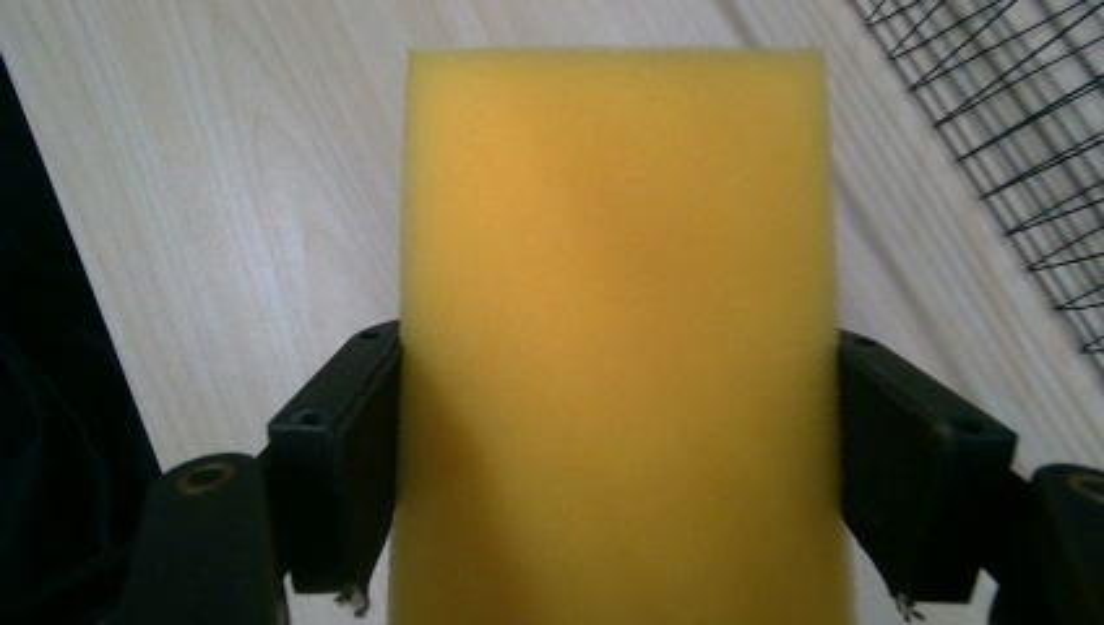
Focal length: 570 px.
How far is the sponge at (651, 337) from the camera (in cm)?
8.7
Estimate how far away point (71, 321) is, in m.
0.226
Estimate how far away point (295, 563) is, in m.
0.067
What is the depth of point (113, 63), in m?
0.189
